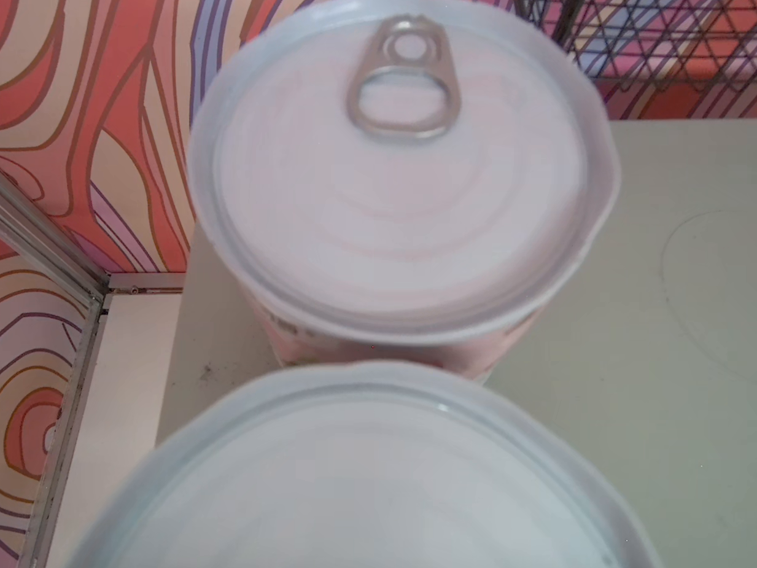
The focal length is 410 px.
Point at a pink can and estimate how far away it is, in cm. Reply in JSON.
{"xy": [402, 178], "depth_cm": 7.3}
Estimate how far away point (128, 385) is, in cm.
49.5
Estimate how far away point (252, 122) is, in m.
0.078
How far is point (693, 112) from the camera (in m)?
0.368
